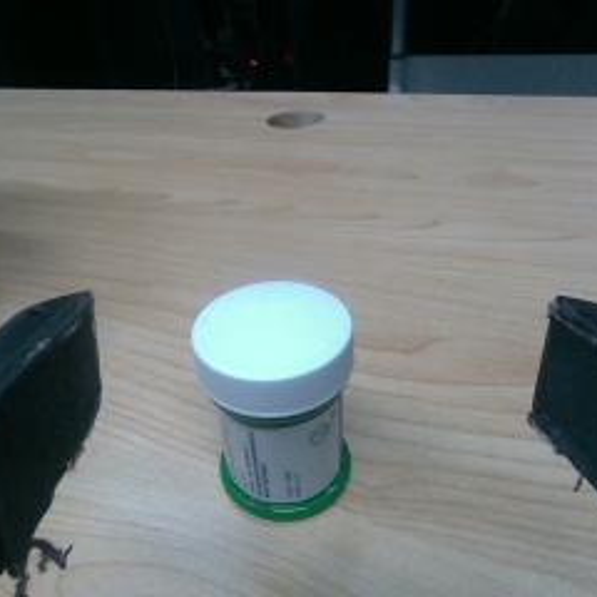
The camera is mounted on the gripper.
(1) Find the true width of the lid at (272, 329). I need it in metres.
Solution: 0.037 m
